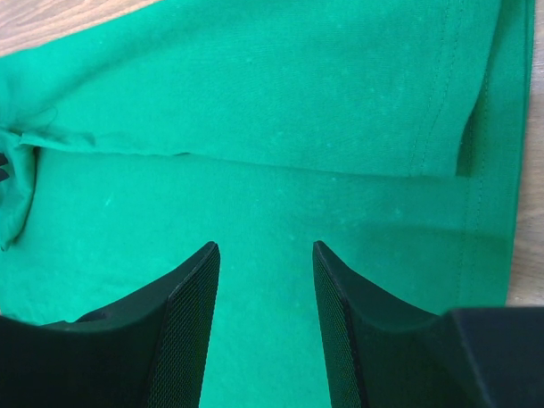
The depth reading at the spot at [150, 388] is 0.07 m.
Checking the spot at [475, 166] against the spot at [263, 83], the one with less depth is the spot at [475, 166].
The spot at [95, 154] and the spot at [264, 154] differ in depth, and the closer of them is the spot at [264, 154].
